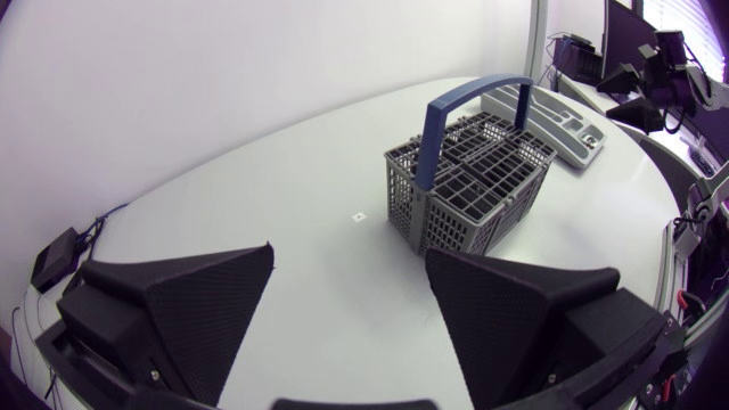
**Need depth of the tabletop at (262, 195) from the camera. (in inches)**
In camera coordinates, the tabletop at (262, 195) has a depth of 18.0in.

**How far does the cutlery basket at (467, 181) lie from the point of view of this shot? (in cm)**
The estimated depth of the cutlery basket at (467, 181) from the camera is 26.3cm.

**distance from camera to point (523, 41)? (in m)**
Measured from the camera, point (523, 41) is 1.063m away.

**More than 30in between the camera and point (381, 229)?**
nope

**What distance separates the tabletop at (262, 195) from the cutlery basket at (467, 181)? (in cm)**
The cutlery basket at (467, 181) lies at a distance from the tabletop at (262, 195) of about 35.3cm.

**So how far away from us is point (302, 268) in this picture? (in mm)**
The estimated depth of point (302, 268) from the camera is 336mm.

